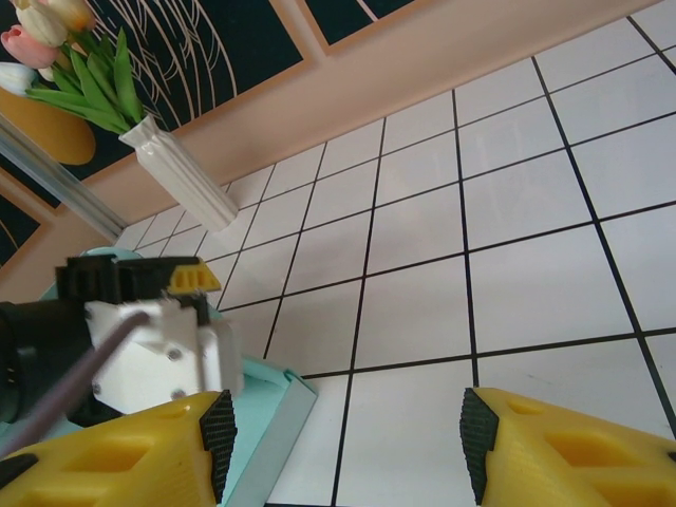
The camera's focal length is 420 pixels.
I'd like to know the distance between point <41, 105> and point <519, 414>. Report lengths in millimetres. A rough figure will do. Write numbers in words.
nine hundred eight millimetres
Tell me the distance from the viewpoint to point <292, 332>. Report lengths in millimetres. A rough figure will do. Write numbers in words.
four hundred eight millimetres
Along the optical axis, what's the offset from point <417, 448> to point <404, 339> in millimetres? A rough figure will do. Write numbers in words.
sixty-two millimetres
